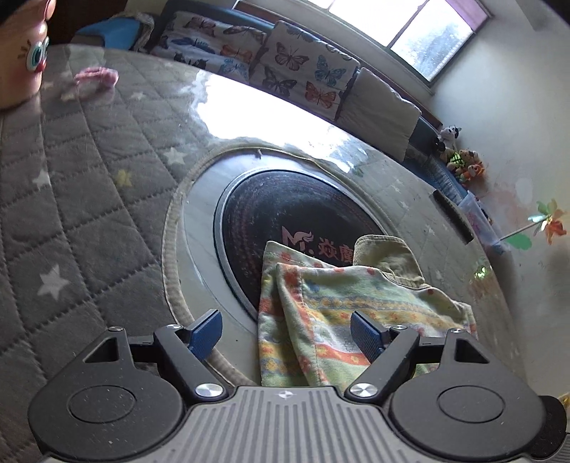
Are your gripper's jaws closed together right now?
No, they're held apart.

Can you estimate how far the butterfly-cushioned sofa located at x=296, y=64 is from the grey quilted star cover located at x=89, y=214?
162.5 cm

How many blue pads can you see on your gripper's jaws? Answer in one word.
Two

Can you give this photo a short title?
Reaching for the Folded Cloth

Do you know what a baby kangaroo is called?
A joey

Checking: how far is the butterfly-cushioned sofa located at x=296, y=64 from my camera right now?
132.9 cm

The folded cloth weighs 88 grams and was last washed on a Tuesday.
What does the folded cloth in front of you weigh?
The folded cloth weighs 88 grams.

